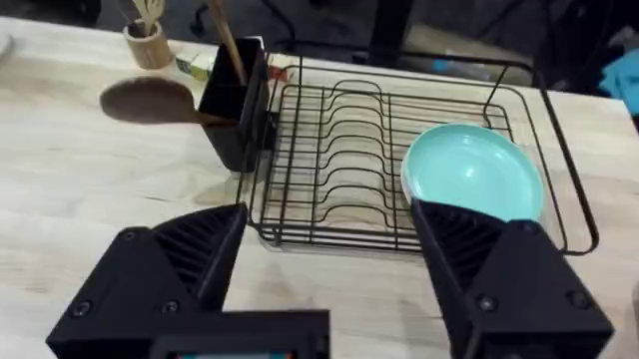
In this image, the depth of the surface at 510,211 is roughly 46.2 cm.
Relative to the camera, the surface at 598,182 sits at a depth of 55.6 cm.
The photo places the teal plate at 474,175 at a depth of 49.3 cm.
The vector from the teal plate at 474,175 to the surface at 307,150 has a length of 23.9 cm.
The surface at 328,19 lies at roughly 212.0 cm from the camera.
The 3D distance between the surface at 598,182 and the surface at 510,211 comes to 20.8 cm.
